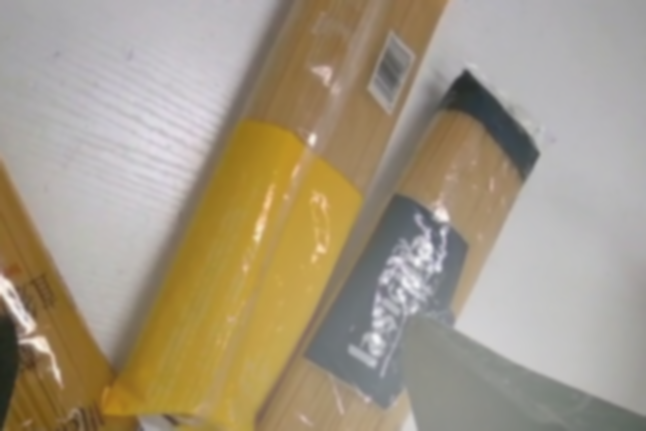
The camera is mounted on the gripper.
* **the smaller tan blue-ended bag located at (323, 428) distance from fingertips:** 7.3 inches
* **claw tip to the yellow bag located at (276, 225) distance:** 6.4 inches
